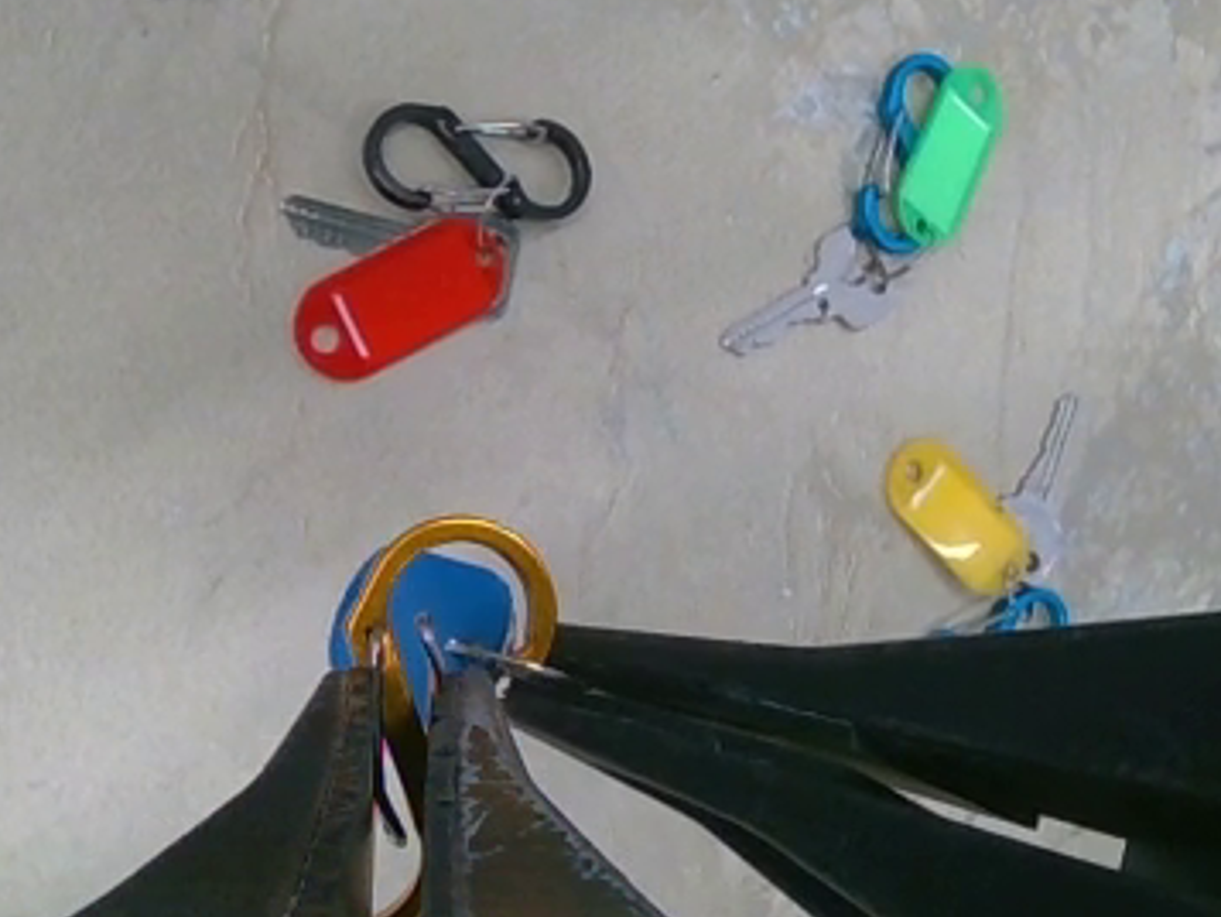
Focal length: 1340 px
Between the green key @ column 952, row 155 and the red key @ column 425, row 285, the lens is nearest to the red key.
Between the black carabiner and the yellow key @ column 935, row 491, the one that lies farther from the camera is the yellow key.
Measured across, the red key @ column 425, row 285 comes to 2.1 cm.
A gripper closing on the yellow key @ column 935, row 491 needs an opening of about 2.3 cm.
Judging from the image, the red key @ column 425, row 285 is about 5.0 cm long.
